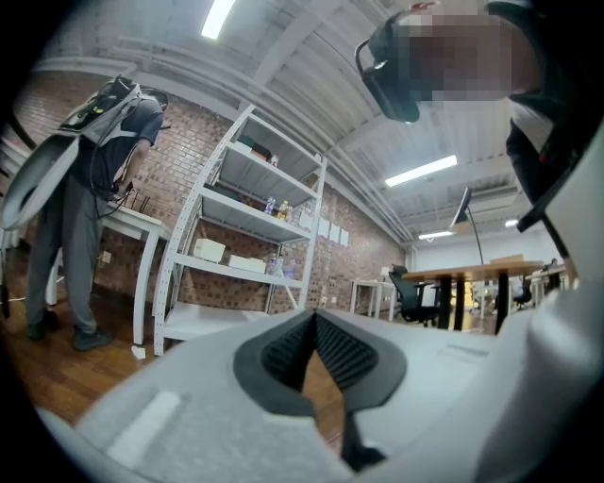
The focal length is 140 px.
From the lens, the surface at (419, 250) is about 412 centimetres away.
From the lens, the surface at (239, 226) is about 135 centimetres away.
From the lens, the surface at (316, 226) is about 127 centimetres away.
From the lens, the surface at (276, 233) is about 133 centimetres away.
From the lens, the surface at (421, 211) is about 318 centimetres away.
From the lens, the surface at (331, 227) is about 226 centimetres away.
